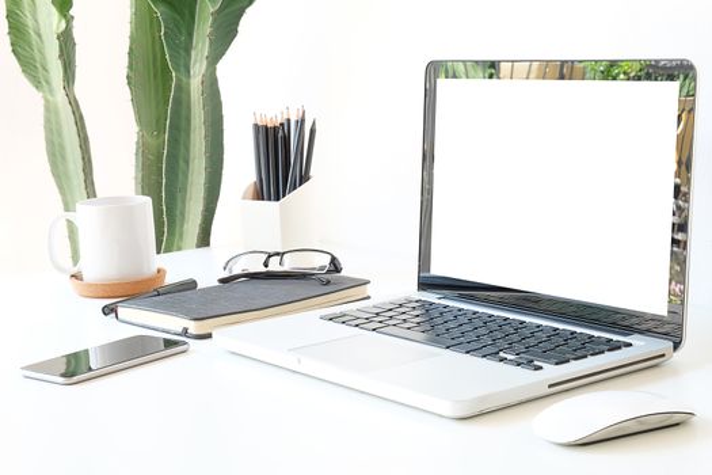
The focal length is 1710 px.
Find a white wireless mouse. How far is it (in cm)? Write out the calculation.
Location: (606, 417)
Edges: (532, 425), (690, 409)
Size in pixels = √((690 - 532)² + (425 - 409)²) = 159 px
True size ≈ 10.9 cm
Distance from the camera = focal length · true size / size in pixels = 1710 · 10.9 / 159 = 117.2 cm
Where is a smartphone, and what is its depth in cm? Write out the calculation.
Location: (103, 358)
Edges: (23, 375), (186, 342)
Size in pixels = √((186 - 23)² + (375 - 342)²) = 166 px
True size ≈ 13.4 cm
Distance from the camera = focal length · true size / size in pixels = 1710 · 13.4 / 166 = 138.0 cm
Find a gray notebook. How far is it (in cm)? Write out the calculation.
Location: (238, 304)
Edges: (118, 318), (368, 282)
Size in pixels = √((368 - 118)² + (318 - 282)²) = 253 px
True size ≈ 22.4 cm
Distance from the camera = focal length · true size / size in pixels = 1710 · 22.4 / 253 = 151.4 cm
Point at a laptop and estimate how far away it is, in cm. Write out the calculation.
Location: (524, 243)
Edges: (345, 386), (695, 80)
Size in pixels = √((695 - 345)² + (386 - 80)²) = 465 px
True size ≈ 37.7 cm
Distance from the camera = focal length · true size / size in pixels = 1710 · 37.7 / 465 = 138.6 cm
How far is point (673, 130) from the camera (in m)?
1.317
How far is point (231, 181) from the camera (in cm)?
220.0
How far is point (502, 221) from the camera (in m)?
1.468
